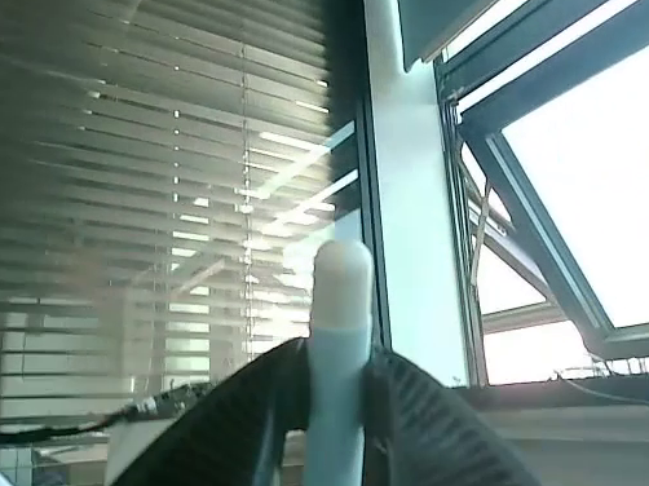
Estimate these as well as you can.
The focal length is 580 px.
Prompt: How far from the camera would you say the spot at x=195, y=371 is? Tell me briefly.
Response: 25.4 in from the camera.

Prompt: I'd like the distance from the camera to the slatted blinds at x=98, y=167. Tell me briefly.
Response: Roughly 25.9 in from the viewpoint.

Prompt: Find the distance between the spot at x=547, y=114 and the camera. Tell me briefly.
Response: 33.1 in from the camera.

